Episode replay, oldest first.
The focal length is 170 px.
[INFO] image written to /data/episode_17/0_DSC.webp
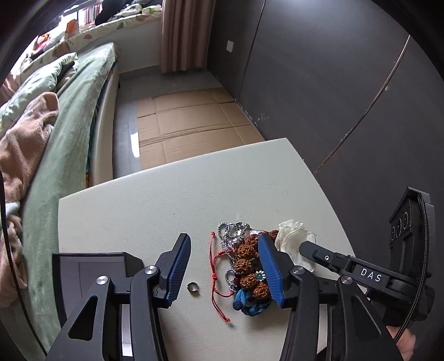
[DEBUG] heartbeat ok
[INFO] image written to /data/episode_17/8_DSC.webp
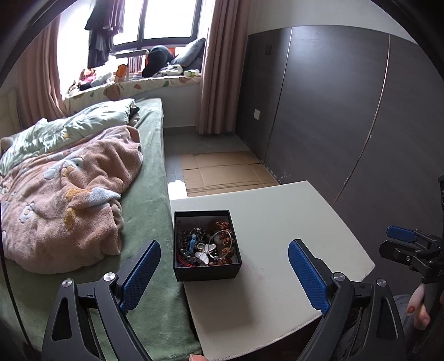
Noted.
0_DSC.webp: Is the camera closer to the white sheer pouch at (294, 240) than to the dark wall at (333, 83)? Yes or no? yes
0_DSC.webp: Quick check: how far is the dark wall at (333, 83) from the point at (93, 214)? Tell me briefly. approx 30.0 inches
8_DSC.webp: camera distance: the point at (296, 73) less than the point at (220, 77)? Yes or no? yes
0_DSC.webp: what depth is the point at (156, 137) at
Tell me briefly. Looks like 33.5 inches.
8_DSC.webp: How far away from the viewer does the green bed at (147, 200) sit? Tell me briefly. Roughly 15.8 inches.
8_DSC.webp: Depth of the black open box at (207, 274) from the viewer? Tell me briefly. Close to 9.9 inches.
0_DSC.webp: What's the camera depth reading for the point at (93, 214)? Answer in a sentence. The camera is 7.7 inches from the point at (93, 214).
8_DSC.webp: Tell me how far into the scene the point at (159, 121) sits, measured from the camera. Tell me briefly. 34.7 inches.
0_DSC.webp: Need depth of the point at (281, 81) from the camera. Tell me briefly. About 26.0 inches from the camera.
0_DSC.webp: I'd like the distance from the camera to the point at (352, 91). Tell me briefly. Close to 14.6 inches.
